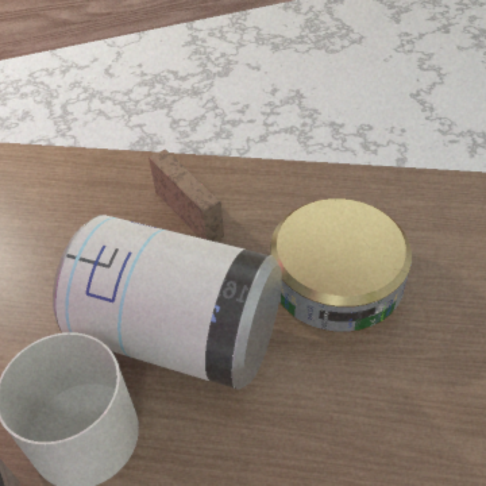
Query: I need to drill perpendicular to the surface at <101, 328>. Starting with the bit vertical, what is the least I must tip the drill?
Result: Approx. 74°
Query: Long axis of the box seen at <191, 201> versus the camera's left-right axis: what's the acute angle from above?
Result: Approx. 53°
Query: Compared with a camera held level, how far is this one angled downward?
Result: Approx. 49°
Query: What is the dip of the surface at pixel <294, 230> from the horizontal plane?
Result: Approx. 0°
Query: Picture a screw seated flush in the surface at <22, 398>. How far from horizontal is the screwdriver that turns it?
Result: Approx. 0°
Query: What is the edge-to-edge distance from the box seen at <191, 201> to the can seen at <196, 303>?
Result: Approx. 3.4 cm
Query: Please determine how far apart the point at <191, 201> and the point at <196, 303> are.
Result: Approx. 11.4 cm
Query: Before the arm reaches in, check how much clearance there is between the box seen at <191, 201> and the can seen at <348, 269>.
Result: Approx. 4.0 cm
